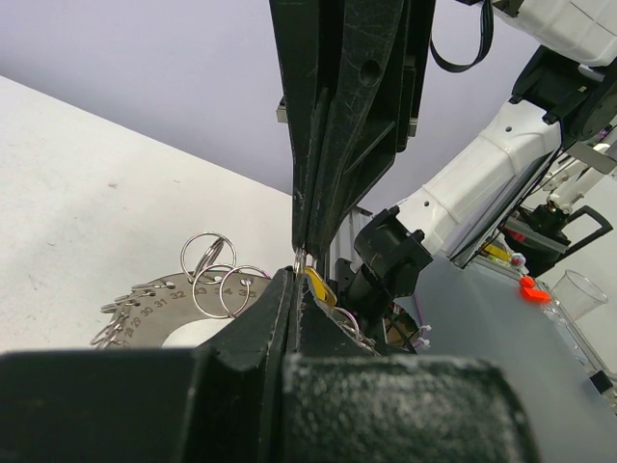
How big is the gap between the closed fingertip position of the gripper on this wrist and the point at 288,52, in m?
0.09

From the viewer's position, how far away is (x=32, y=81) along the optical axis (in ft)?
2.26

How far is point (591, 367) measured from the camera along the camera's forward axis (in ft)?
2.25

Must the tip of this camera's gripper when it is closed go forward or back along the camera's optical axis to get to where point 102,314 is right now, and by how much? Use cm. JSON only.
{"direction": "forward", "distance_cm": 22.3}

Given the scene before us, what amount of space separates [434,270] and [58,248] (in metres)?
0.62

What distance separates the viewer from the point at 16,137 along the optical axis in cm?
52.9

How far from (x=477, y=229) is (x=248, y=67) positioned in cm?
53.9

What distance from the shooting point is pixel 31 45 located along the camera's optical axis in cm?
65.8

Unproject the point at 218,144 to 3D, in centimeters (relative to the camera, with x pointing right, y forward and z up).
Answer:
(-17.1, 73.3, 17.7)

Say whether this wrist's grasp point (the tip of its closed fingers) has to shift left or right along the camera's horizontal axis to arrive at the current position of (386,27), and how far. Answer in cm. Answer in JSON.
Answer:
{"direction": "right", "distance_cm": 3.5}

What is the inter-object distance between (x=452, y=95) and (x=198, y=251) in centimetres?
50.6

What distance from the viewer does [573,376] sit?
644 mm

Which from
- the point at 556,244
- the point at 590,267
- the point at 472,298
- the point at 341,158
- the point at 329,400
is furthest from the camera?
the point at 590,267

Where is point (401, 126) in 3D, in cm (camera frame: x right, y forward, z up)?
(4.8, 19.1, 5.5)

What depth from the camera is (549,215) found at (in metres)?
1.29

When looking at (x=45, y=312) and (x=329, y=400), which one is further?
(x=45, y=312)

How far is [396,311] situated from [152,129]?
0.56m

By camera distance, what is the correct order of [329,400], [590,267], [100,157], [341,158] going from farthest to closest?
[590,267]
[100,157]
[341,158]
[329,400]

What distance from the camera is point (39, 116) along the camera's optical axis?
1.938 feet

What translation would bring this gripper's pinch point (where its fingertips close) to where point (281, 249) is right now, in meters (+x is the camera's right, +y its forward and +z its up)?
(-0.033, 0.437, -0.004)

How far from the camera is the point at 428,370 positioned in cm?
3.3

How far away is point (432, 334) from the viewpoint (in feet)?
1.88

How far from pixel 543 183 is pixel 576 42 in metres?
1.10

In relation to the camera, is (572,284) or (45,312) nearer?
(45,312)

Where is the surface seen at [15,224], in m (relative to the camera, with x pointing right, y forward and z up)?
(-0.321, 0.414, 0.013)

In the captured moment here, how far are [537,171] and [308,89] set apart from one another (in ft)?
2.17

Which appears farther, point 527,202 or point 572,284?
point 527,202
